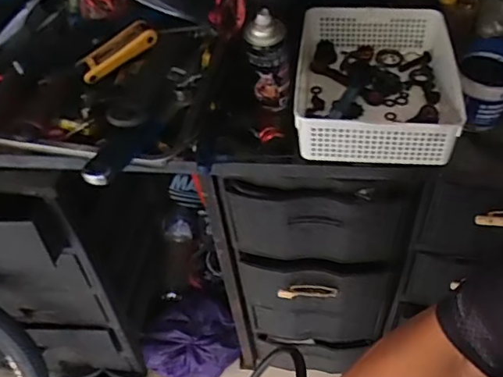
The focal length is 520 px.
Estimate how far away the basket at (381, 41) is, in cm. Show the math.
Opposite edges: (293, 97), (463, 97)
True size parallel to the image plane ≈ 28.2 cm
Size in pixels = 463 - 293 = 170 px
Depth = focal length × true size / size in pixels = 520 × 28.2 / 170 = 86.3 cm
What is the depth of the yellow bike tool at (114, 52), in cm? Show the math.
Opposite edges: (83, 79), (157, 32)
True size parallel to the image plane ≈ 13.6 cm
Size in pixels = √((157 - 83)² + (79 - 32)²) = 88 px
Depth = focal length × true size / size in pixels = 520 × 13.6 / 88 = 80.4 cm
